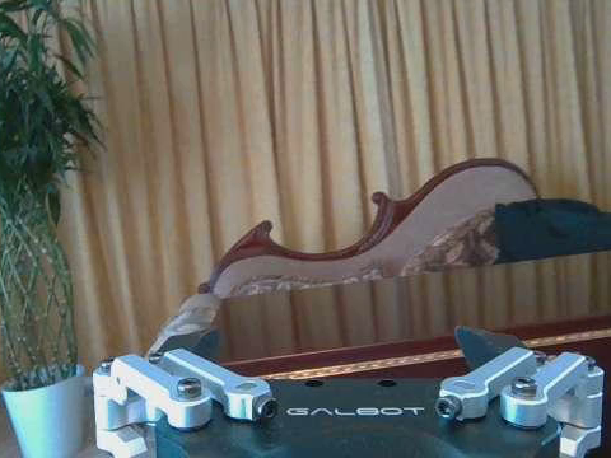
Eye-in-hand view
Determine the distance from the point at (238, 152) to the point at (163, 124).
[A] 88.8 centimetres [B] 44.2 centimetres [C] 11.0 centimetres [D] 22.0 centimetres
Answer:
B
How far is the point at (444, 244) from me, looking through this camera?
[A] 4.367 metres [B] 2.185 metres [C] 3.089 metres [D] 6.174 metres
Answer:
B
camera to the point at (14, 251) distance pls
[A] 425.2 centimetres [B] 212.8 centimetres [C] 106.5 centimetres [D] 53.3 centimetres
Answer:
B
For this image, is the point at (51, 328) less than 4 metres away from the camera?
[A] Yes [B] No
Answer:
A
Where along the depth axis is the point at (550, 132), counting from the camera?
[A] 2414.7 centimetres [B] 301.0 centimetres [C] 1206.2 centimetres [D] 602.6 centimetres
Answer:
B
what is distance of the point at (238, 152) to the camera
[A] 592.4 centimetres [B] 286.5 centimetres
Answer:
B
